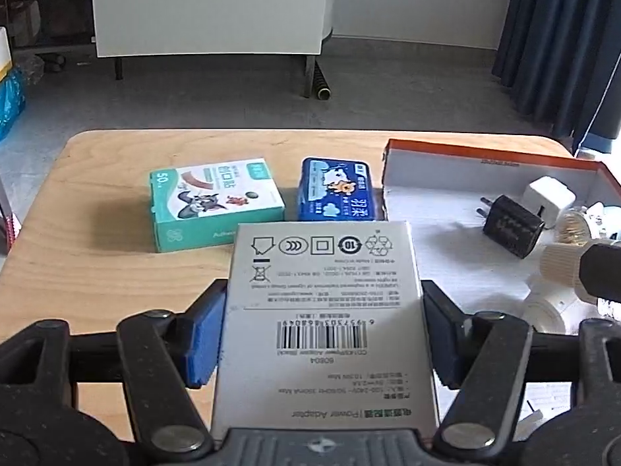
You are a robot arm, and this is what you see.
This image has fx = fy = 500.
The green box located at (x=213, y=201) is where the tray located at (x=500, y=159) has to end up. Which way does it move, left or right?
left

To get to the tray located at (x=500, y=159), must the white power-adapter box located at (x=325, y=316) move right or left in the picture?
right

Taking the white power-adapter box located at (x=325, y=316) as the reference, is the green box located at (x=213, y=201) farther or closer from the camera's point of view?
farther

From the viewpoint of the camera, is the blue tissue pack to the right or left of the tray located at (x=500, y=159)?
left

The tray located at (x=500, y=159) is where the white power-adapter box located at (x=325, y=316) needs to go. Does it have to move closer to the camera or farther from the camera?
farther

